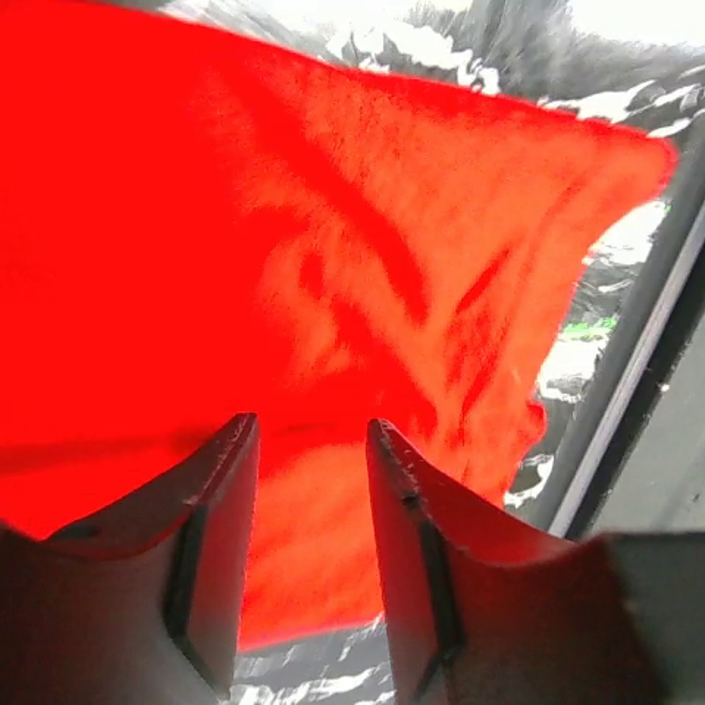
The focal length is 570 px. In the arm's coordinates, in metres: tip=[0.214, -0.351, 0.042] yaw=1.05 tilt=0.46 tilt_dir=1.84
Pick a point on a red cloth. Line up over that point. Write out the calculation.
Red cloth: pixel (135, 228)
Where the gripper would land: (281, 372)
Error right in the image ≈ -0.035 m
Error up in the image ≈ 0.048 m
Image right, in the arm's axes = (cos(yaw), sin(yaw)) = (cos(1.05), sin(1.05)) = (0.498, 0.867)
Image up, in the arm's axes = (-sin(yaw), cos(yaw)) = (-0.867, 0.498)
Move = error right * image right + error up * image up = -0.035 * (0.498, 0.867) + 0.048 * (-0.867, 0.498) = (-0.059, -0.006) m
Goal = tip + move = (0.214, -0.351) + (-0.059, -0.006) = (0.155, -0.357) m
Distance to move = sqrt((-0.059)^2 + (-0.006)^2) = 0.059 m
Lined up to begin with (within 0.02 m)? 0.059 >= 0.02, so no
